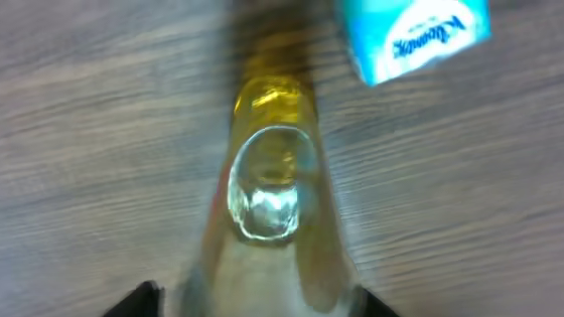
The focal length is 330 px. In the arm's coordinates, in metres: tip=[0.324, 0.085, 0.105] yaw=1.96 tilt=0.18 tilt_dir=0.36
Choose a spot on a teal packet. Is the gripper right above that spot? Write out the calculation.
Teal packet: at (404, 33)
Spot straight below the gripper: (264, 130)
Error right in the picture ≈ 0.057 m
Error up in the picture ≈ 0.057 m
Picture right, in the arm's axes = (cos(yaw), sin(yaw)) = (cos(1.96), sin(1.96)) = (-0.379, 0.925)
Picture up, in the arm's axes = (-sin(yaw), cos(yaw)) = (-0.925, -0.379)
Move = error right · picture right + error up · picture up = 0.057 · (-0.379, 0.925) + 0.057 · (-0.925, -0.379) = (-0.074, 0.031) m
New position = tip + move = (0.324, 0.085) + (-0.074, 0.031) = (0.250, 0.116) m
Distance to move = √((-0.074)² + 0.031²) = 0.080 m
Lined up (within 0.02 m)? 0.080 ≥ 0.02, so no
